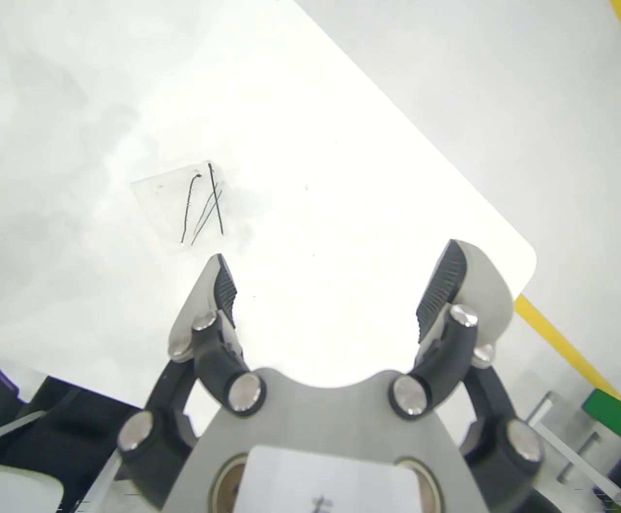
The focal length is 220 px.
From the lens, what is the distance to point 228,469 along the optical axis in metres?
0.047

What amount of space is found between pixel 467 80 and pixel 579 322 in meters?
1.706

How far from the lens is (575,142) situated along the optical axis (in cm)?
122.0

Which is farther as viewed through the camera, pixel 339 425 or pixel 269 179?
pixel 269 179

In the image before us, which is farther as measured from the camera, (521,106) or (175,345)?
(521,106)

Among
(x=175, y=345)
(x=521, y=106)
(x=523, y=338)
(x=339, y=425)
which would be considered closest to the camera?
(x=339, y=425)

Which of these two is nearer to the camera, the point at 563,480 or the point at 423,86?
the point at 423,86

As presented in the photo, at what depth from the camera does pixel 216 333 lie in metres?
0.076

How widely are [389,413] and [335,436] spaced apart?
0.047 feet

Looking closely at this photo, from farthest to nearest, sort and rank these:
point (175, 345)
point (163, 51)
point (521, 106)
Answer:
point (521, 106)
point (163, 51)
point (175, 345)

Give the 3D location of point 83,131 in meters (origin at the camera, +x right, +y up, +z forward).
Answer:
(-0.296, 0.130, 0.259)

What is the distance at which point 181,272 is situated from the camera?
0.306 m

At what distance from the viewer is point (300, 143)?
31.5 cm

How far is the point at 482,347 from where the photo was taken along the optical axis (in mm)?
74

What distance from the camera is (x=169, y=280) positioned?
0.996ft

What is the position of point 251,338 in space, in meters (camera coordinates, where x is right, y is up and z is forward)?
(-0.123, -0.156, 0.342)

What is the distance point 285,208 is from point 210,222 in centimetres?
10.8

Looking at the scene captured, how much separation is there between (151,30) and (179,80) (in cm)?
5.9

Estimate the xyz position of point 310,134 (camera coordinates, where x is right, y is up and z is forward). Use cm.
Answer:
(-2.8, 15.5, 31.6)

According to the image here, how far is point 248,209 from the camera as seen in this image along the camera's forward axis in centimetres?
31.3

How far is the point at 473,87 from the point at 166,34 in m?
1.274

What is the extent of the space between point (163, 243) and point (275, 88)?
26.3cm

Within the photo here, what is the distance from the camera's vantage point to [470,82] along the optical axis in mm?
1031
